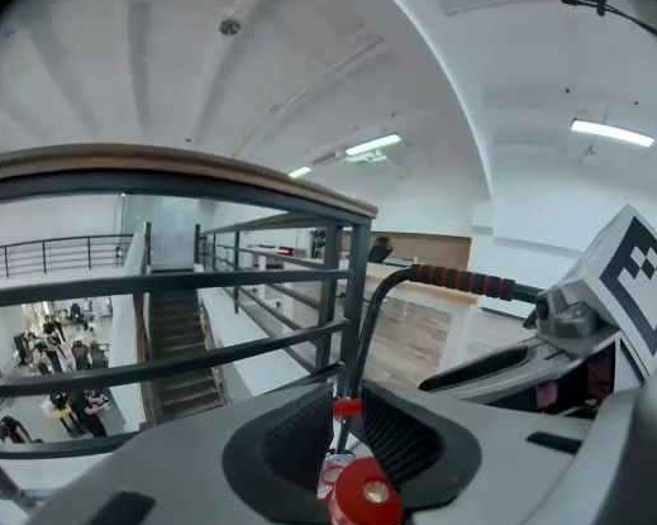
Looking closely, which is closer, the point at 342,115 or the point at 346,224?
the point at 346,224

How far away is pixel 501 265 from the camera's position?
286.9 cm

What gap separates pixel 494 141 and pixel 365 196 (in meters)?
3.370

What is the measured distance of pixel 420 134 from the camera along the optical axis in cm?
323.9

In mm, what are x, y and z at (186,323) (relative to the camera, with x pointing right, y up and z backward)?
(-3322, -1318, -3782)

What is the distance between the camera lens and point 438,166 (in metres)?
3.726

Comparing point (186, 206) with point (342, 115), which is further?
point (186, 206)

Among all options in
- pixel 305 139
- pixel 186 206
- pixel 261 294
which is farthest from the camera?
pixel 186 206

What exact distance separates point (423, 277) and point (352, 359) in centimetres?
47.3

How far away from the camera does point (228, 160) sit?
1.122 ft

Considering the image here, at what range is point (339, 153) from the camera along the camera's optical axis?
3.859m

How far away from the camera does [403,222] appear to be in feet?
14.598

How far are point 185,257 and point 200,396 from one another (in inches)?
168.75

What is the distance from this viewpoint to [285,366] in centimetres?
113.3

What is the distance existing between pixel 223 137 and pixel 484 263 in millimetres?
6675

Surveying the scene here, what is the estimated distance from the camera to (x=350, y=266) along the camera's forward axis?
655mm

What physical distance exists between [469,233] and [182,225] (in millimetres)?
7564

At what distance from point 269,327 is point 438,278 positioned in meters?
1.381

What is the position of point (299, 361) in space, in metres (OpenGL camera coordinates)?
(-0.163, -0.527, -0.941)

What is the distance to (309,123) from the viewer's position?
12.000ft

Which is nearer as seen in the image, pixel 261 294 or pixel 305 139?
pixel 261 294

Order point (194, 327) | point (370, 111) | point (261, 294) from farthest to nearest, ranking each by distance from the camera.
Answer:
point (194, 327) → point (370, 111) → point (261, 294)

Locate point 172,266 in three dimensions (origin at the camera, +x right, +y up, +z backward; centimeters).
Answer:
(-476.3, 0.4, -504.9)
